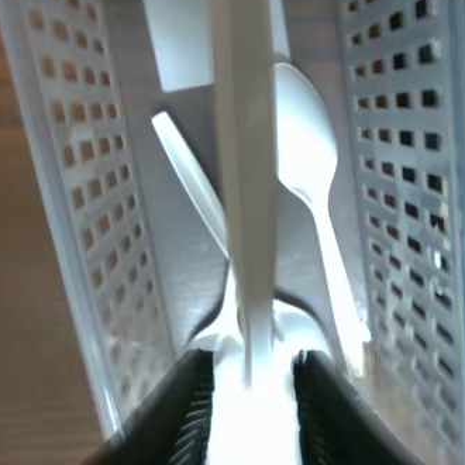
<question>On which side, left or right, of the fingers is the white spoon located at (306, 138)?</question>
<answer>Right.</answer>
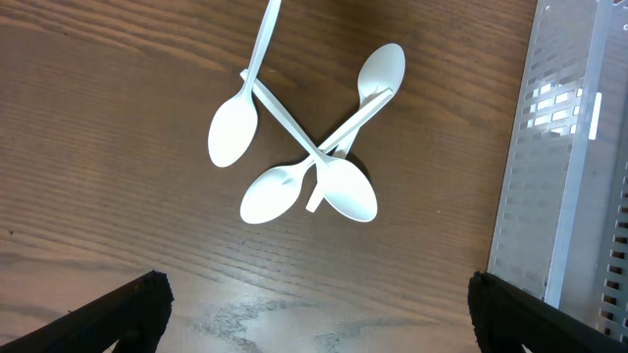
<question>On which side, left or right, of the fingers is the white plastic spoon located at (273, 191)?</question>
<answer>Left.</answer>
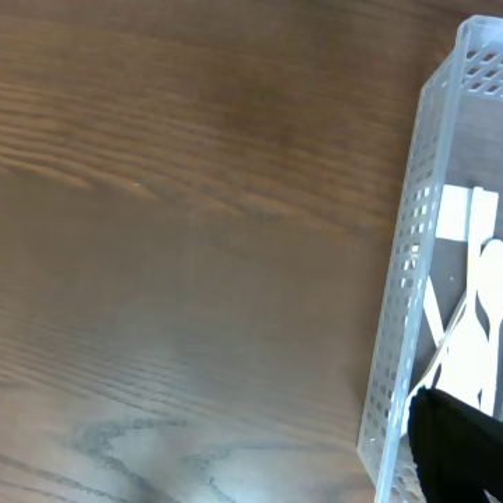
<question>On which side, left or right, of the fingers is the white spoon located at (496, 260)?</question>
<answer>Right.</answer>
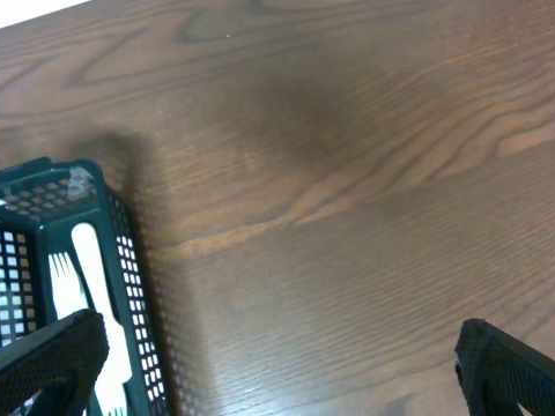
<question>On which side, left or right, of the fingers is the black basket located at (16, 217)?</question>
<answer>Left.</answer>
